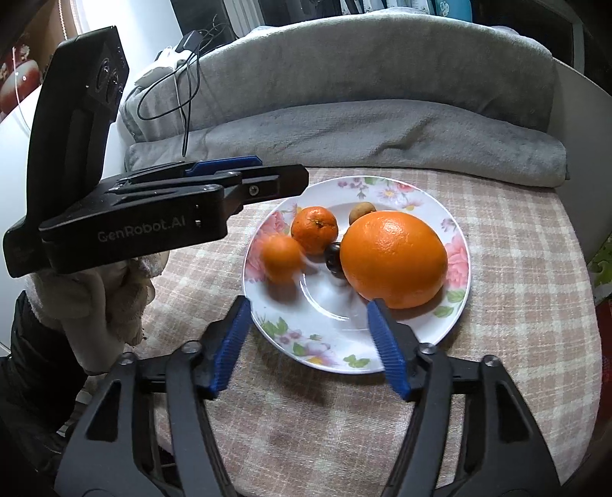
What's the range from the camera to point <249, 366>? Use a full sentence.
Point <249, 366> lies at roughly 161 mm from the camera.
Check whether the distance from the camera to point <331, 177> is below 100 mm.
no
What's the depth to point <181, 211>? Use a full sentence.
Point <181, 211> sits 71 mm from the camera.
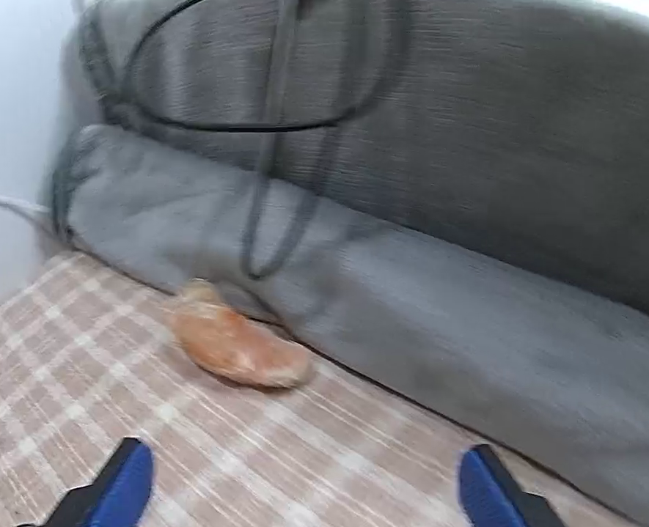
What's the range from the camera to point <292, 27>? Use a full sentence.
Point <292, 27> lies at roughly 213 mm from the camera.
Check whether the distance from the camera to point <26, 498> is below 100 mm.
no
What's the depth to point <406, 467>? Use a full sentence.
Point <406, 467> sits 201 mm from the camera.
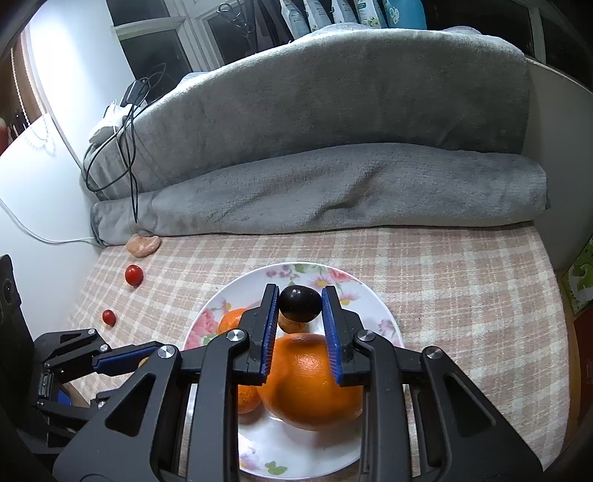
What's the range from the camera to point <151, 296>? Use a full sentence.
Point <151, 296> lies at roughly 268 mm from the camera.
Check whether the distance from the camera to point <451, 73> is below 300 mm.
yes
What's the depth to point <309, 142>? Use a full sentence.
Point <309, 142> sits 244 mm from the camera.
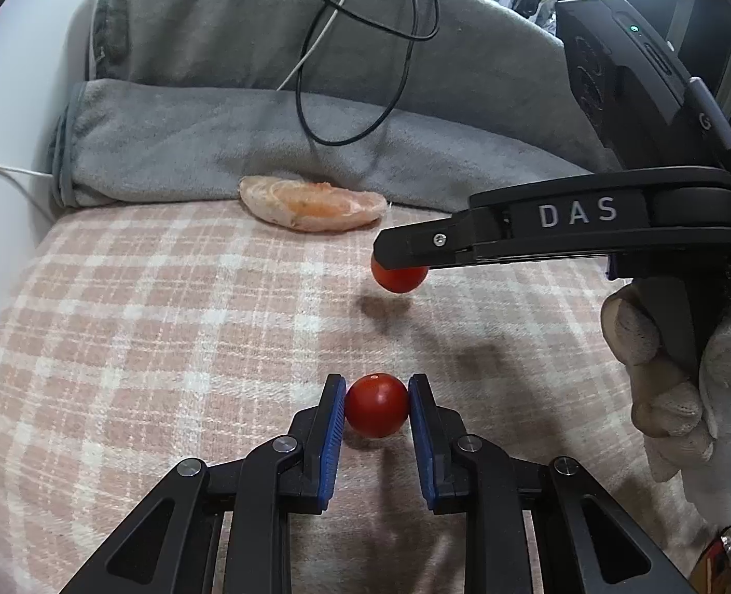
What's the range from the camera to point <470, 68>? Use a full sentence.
Point <470, 68> lies at roughly 216 mm from the camera.
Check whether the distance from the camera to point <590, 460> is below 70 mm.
no
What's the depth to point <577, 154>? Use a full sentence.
Point <577, 154> sits 283 mm from the camera.
